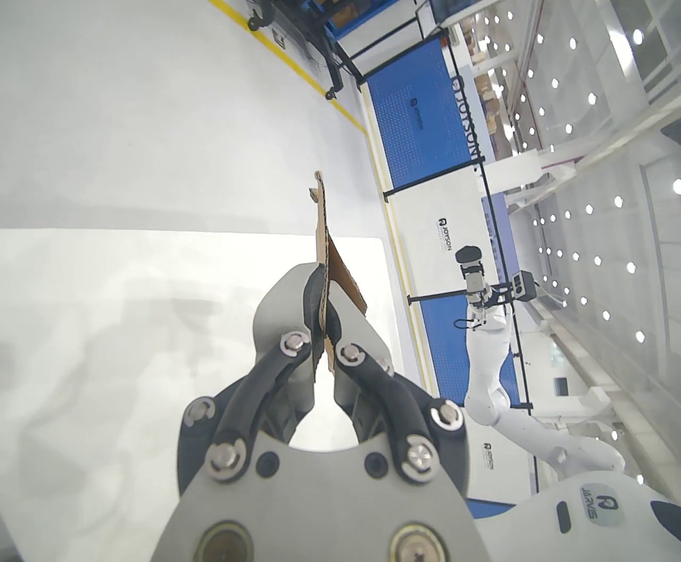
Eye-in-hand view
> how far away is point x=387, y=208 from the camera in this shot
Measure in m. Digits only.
3.304
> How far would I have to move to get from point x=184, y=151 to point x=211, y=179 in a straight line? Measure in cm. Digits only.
14.1
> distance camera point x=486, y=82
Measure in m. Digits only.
3.494
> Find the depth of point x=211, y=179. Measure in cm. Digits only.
110.3
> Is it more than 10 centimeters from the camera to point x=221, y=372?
Yes
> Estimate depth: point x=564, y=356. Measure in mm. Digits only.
4756
